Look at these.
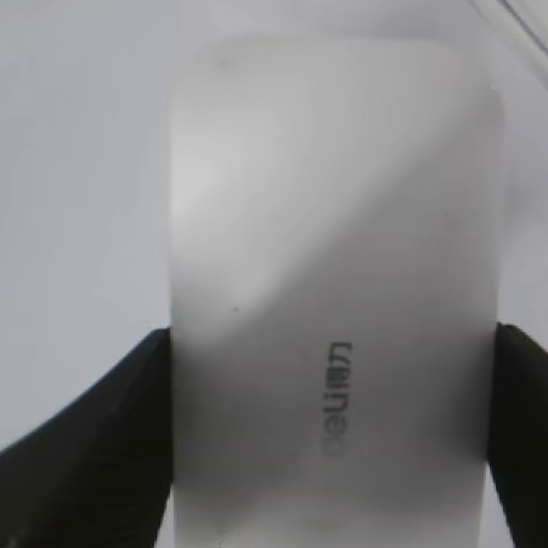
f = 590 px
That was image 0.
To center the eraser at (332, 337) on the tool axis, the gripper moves 0.000 meters to the left and 0.016 meters up.
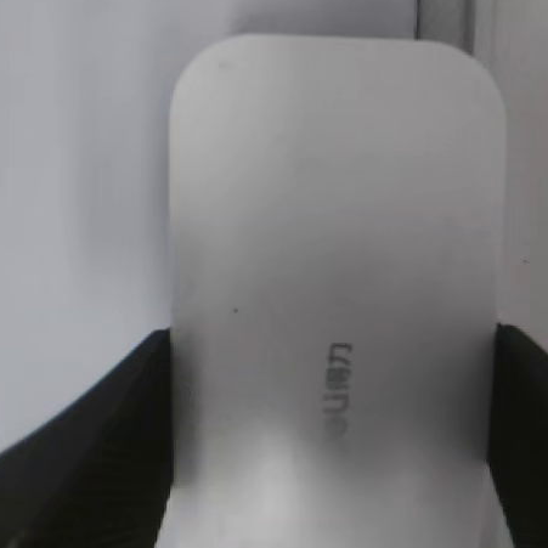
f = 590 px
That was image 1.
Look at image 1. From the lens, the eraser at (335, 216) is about 0.105 meters away.
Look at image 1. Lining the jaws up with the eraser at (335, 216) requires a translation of 0.001 meters to the right and 0.034 meters up.
